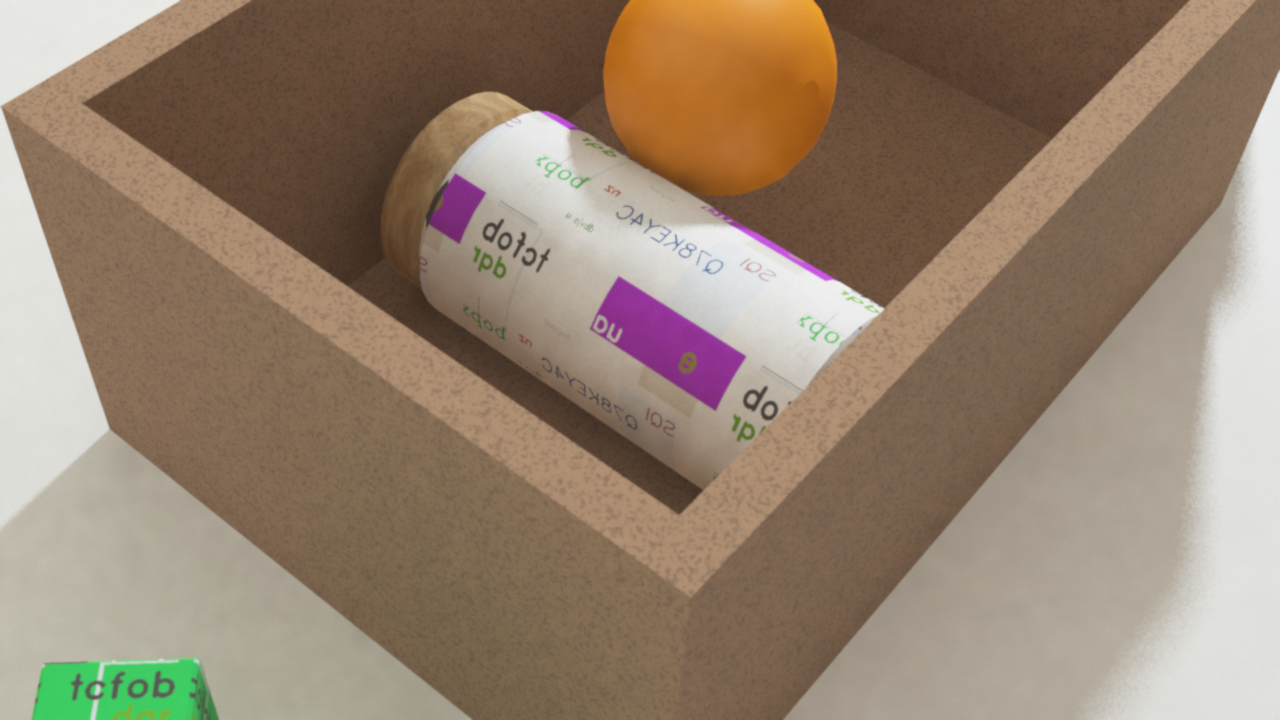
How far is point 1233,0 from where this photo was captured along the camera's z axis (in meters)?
0.415

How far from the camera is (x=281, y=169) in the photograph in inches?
17.39

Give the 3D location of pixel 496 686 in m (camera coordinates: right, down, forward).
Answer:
(-0.034, 0.077, 0.383)

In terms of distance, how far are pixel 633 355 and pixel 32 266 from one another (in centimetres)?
20.5

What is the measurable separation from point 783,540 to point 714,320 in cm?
9.8

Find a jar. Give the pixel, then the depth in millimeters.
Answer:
(611,281), 420 millimeters

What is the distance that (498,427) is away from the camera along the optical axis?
31.6 centimetres

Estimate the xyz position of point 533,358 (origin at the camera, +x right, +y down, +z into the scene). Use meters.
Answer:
(-0.029, 0.000, 0.441)

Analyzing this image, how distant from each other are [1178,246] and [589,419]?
0.200 m

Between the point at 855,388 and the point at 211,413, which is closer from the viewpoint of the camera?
the point at 855,388

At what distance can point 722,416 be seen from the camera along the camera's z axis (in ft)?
1.332

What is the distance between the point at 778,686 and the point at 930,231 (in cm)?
19.0

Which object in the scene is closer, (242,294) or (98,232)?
(242,294)

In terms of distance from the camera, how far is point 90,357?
1.426ft

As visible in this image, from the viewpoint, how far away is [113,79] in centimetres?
37.7

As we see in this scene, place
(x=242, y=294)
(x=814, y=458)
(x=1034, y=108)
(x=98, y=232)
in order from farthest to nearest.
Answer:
(x=1034, y=108) > (x=98, y=232) > (x=242, y=294) > (x=814, y=458)

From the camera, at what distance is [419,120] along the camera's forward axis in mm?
481

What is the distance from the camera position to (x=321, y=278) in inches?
13.38
